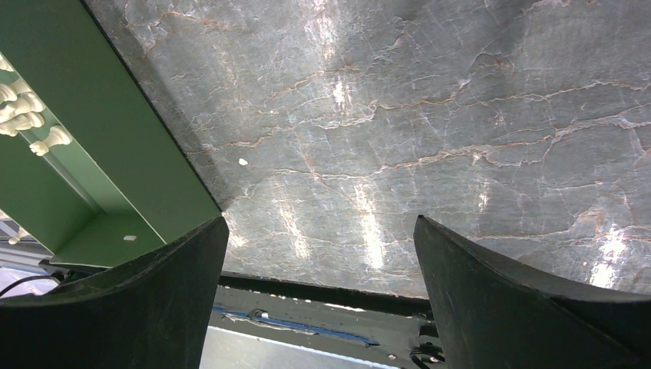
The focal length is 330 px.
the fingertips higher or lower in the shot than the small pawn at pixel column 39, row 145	lower
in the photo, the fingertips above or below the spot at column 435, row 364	above
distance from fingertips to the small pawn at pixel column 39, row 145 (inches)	11
